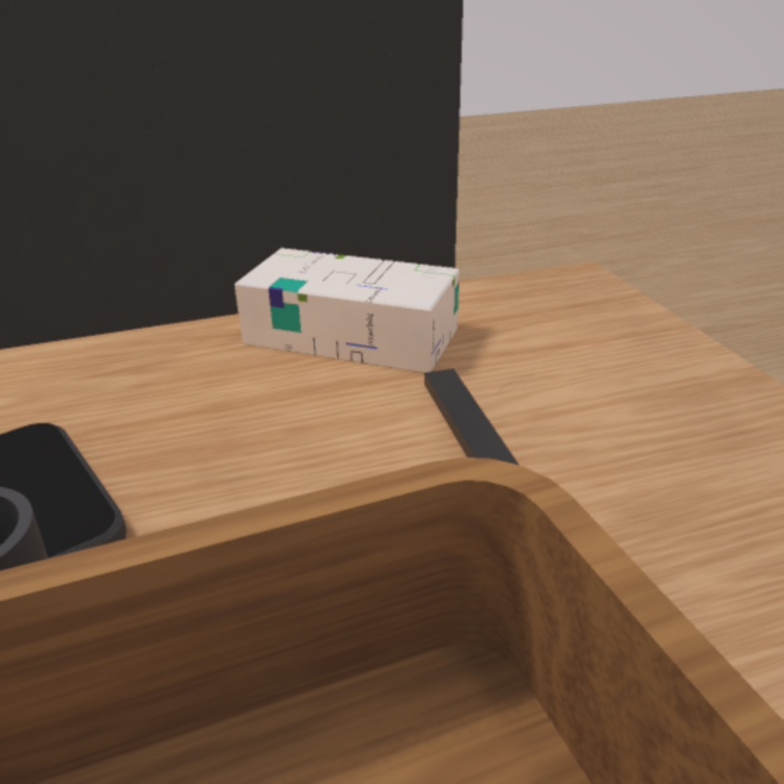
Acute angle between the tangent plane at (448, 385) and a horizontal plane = 0°
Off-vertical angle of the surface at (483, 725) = 90°
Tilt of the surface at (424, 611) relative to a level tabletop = 90°
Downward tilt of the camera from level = 31°
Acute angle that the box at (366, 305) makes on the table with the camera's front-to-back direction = 70°
